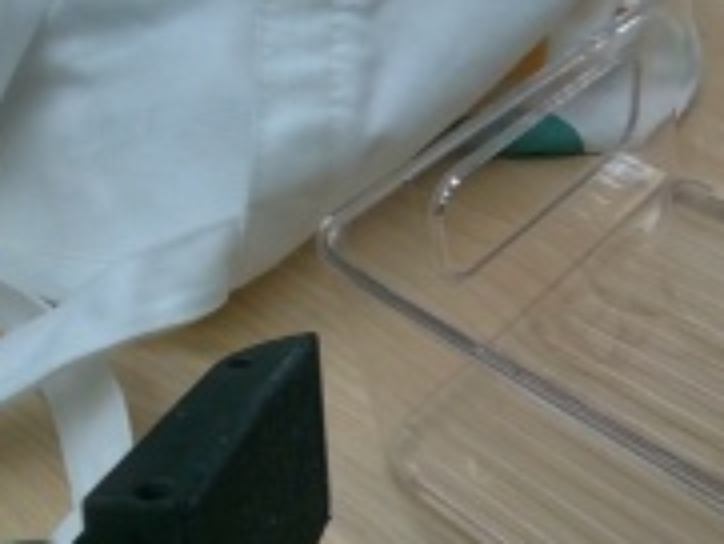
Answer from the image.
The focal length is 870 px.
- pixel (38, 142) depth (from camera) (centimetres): 34.7
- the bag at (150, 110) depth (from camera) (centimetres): 31.6
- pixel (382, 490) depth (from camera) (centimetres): 22.5
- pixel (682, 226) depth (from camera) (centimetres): 27.9
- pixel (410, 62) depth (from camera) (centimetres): 26.2
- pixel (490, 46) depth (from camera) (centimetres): 26.7
